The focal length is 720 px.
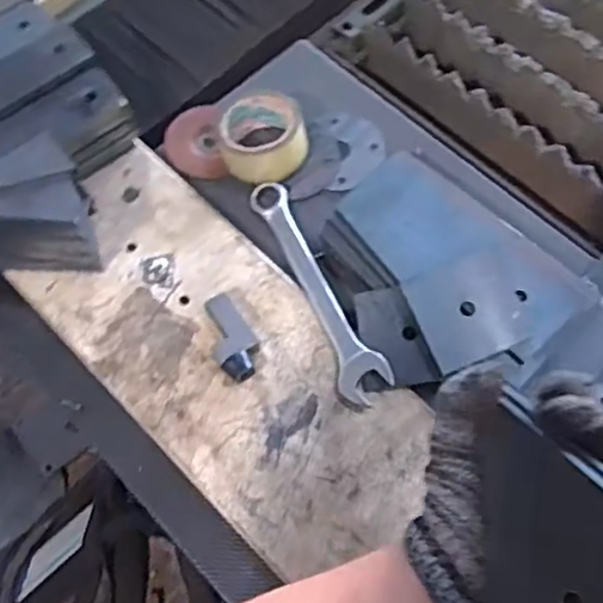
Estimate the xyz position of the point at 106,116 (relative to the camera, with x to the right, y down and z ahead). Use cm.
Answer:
(-20.7, -19.8, 77.7)

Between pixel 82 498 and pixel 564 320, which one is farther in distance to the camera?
pixel 82 498

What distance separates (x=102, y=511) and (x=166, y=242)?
32.96 inches

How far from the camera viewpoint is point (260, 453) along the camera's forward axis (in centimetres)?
68.2

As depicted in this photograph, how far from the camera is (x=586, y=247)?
2.555ft

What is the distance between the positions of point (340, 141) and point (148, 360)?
0.34 m

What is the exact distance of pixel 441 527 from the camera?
391mm

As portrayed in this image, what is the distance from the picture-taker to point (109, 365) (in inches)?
28.86

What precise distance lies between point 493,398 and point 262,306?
0.39 metres

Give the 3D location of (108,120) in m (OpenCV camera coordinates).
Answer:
(-0.207, -0.195, 0.780)

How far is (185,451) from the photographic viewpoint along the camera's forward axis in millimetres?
690

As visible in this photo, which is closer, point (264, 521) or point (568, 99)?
point (264, 521)

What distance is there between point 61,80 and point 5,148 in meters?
0.11

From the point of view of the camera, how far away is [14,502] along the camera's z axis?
4.937ft

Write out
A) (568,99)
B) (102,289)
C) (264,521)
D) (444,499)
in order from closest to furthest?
(444,499)
(264,521)
(102,289)
(568,99)

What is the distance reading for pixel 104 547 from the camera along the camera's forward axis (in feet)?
4.63

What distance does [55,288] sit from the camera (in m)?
0.77

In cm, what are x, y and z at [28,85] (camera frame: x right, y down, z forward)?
(-29.3, -23.3, 78.6)

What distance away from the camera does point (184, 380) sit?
2.357 feet

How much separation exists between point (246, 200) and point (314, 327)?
0.19 metres

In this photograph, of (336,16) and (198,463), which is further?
(336,16)

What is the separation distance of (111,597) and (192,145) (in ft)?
3.18

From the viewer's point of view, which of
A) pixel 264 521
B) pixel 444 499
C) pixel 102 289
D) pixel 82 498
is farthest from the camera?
pixel 82 498
